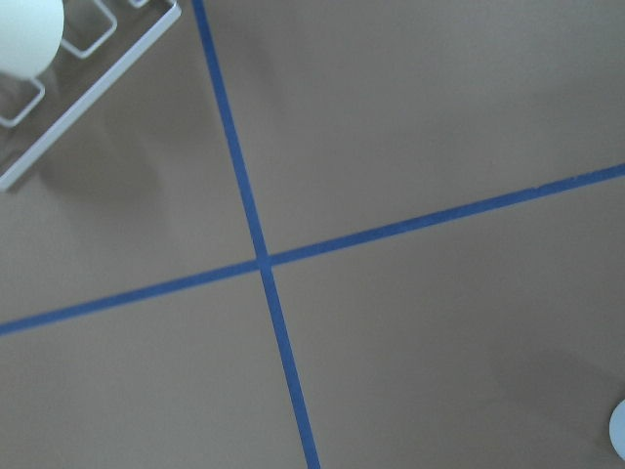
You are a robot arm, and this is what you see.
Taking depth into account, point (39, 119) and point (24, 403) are 24.3 cm apart.
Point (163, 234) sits 38.6 cm from the camera.
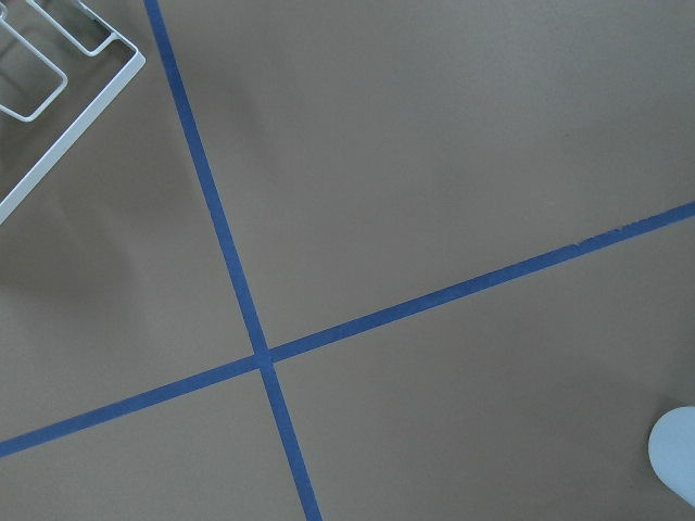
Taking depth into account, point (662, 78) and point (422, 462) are 33.0 cm apart.
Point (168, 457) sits 34.3 cm from the camera.
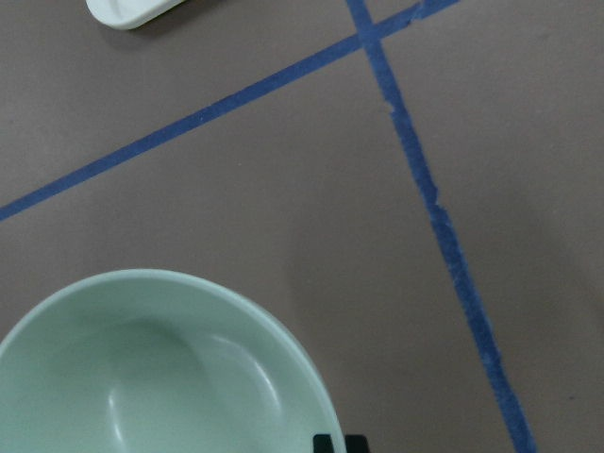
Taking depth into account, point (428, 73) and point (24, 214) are 29.7 cm apart.
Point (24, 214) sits 32.2 cm from the camera.
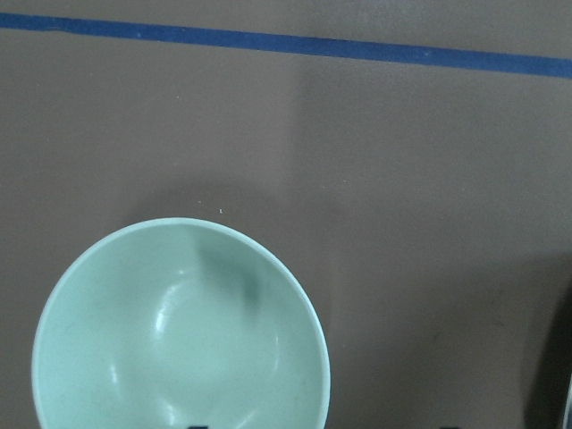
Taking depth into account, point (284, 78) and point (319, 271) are 11.1 cm apart.
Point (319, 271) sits 22.8 cm from the camera.
